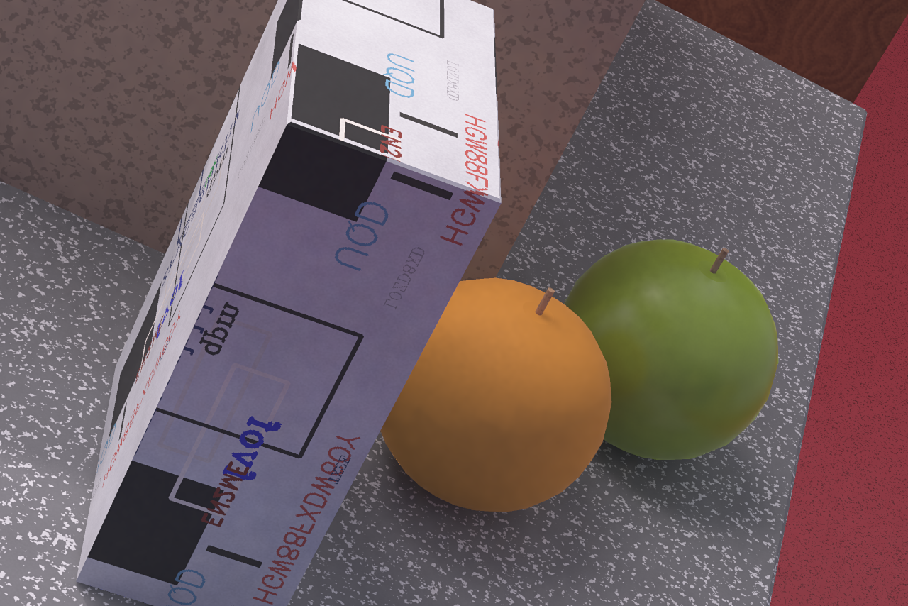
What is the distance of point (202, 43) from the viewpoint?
2.748 ft

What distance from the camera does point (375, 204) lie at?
0.654 metres

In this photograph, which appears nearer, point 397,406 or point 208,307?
point 208,307

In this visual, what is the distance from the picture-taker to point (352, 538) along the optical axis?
0.803 m

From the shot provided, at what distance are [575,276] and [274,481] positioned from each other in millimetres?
308

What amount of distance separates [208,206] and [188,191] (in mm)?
140

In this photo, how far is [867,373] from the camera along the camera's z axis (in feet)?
8.810

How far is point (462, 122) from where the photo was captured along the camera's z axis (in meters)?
0.678

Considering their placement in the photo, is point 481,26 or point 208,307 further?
point 481,26

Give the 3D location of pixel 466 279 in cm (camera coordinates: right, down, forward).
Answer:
(0.4, -0.8, 87.4)

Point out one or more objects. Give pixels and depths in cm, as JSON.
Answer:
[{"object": "box", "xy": [295, 298], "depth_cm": 67.2}]

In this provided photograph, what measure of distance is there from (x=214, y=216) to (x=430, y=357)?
11.8 centimetres

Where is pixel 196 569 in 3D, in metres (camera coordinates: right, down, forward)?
(-0.078, 0.080, 0.729)

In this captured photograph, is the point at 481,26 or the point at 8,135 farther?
the point at 8,135

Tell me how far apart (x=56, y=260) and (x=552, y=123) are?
181 mm

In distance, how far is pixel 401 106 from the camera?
2.202 feet

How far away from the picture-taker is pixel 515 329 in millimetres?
803

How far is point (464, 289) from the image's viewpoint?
2.688 ft
